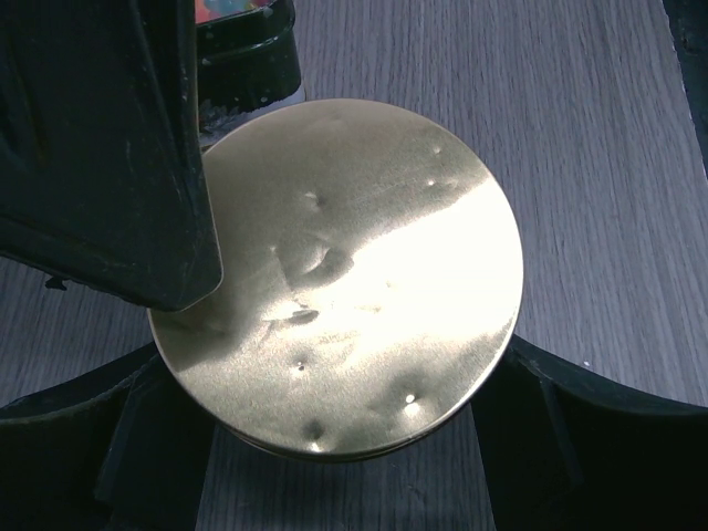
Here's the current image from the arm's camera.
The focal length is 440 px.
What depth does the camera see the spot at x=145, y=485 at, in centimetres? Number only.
8.6

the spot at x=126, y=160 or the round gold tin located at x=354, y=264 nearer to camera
spot at x=126, y=160

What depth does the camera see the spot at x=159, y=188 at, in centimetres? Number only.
6.6

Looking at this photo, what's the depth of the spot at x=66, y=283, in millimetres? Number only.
164

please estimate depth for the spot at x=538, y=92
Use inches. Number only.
7.4

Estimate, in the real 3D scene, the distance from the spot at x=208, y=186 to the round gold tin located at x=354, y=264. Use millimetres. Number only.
40

